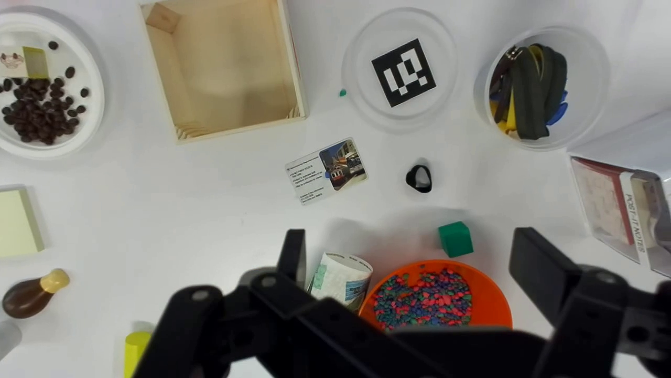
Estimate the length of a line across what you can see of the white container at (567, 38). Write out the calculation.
Actual size ~ 11.6 cm
Edges: (507, 43), (585, 133)
Size in the image = sqrt((585 - 507)**2 + (133 - 43)**2) = 119 px
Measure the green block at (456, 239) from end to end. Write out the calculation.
Actual size ~ 3.4 cm
Edges: (441, 243), (469, 236)
Size in the image = sqrt((469 - 441)**2 + (243 - 236)**2) = 29 px
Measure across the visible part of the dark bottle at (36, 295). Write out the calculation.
Actual size ~ 4.0 cm
Edges: (30, 279), (42, 309)
Size in the image = sqrt((42 - 30)**2 + (309 - 279)**2) = 32 px
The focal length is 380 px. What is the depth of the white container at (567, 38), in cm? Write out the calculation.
Distance from the camera = focal length * actual size / size in the image = 380 * 11.6 / 119 = 37.0 cm
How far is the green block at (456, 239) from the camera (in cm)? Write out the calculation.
Distance from the camera = focal length * actual size / size in the image = 380 * 3.4 / 29 = 44.6 cm
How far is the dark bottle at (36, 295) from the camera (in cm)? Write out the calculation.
Distance from the camera = focal length * actual size / size in the image = 380 * 4.0 / 32 = 47.5 cm
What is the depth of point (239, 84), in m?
0.426
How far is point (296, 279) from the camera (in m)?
0.126
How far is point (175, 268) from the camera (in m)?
0.483
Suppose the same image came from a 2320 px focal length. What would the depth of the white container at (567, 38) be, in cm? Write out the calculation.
Distance from the camera = focal length * actual size / size in the image = 2320 * 11.6 / 119 = 226.2 cm
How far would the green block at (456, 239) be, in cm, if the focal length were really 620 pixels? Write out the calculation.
Distance from the camera = focal length * actual size / size in the image = 620 * 3.4 / 29 = 72.7 cm
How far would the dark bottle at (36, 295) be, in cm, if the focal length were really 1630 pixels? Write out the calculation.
Distance from the camera = focal length * actual size / size in the image = 1630 * 4.0 / 32 = 203.8 cm
